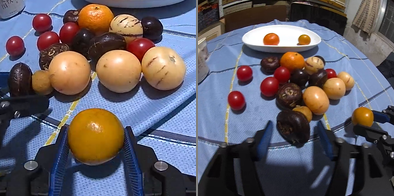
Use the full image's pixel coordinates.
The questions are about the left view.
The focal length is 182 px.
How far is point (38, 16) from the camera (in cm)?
25.5
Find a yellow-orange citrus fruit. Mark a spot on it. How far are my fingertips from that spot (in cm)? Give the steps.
Where the fingertips would meet: at (98, 135), depth ≈ 12.9 cm
Yellow-orange citrus fruit: at (96, 136), depth ≈ 10.0 cm
Ahead = object depth - fingertip depth = 10.0 - 12.9 = -2.9 cm
Right of the fingertips ≈ -0.2 cm
Down from the fingertips ≈ -0.8 cm
Distance = sqrt(ahead^2 + right^2 + down^2) = sqrt((-2.9)^2 + (-0.2)^2 + (-0.8)^2) = 3.0 cm
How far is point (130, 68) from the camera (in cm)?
15.0
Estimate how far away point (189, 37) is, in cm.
20.6
